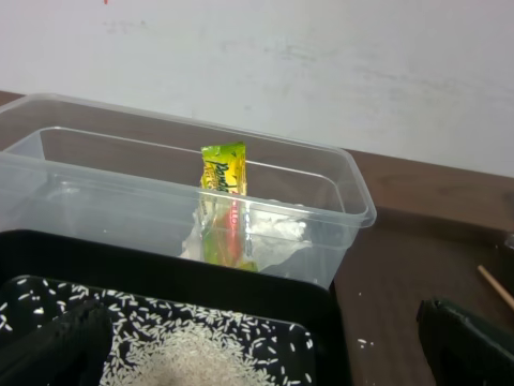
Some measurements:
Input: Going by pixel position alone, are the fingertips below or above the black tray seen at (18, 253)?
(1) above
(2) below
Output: 2
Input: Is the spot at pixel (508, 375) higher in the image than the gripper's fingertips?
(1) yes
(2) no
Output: 2
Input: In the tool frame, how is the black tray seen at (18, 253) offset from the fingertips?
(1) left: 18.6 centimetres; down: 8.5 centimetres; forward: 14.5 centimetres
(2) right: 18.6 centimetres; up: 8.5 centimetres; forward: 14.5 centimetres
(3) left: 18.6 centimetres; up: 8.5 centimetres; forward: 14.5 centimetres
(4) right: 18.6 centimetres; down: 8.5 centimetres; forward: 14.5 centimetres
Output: 1
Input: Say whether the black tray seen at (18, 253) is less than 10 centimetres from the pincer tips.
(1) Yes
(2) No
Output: 2
